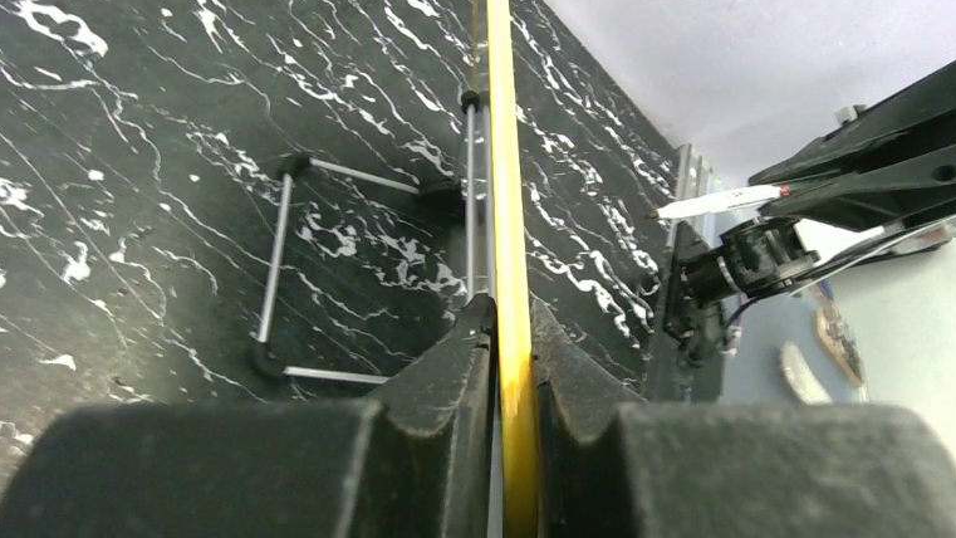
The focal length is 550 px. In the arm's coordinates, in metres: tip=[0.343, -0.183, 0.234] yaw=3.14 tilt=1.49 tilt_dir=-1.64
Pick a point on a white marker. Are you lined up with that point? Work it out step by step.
White marker: pixel (756, 195)
Going straight down, the gripper lands at: (235, 446)
Error right in the image ≈ 0.147 m
Error up in the image ≈ 0.104 m
Image right, in the arm's axes = (cos(yaw), sin(yaw)) = (cos(3.14), sin(3.14)) = (-1.000, 0.002)
Image up, in the arm's axes = (-sin(yaw), cos(yaw)) = (-0.002, -1.000)
Move = error right * image right + error up * image up = 0.147 * (-1.000, 0.002) + 0.104 * (-0.002, -1.000) = (-0.147, -0.104) m
New position = tip + move = (0.343, -0.183) + (-0.147, -0.104) = (0.196, -0.287) m
Length of the move = sqrt((-0.147)^2 + (-0.104)^2) = 0.180 m
Lined up (within 0.02 m)? 0.180 >= 0.02, so no
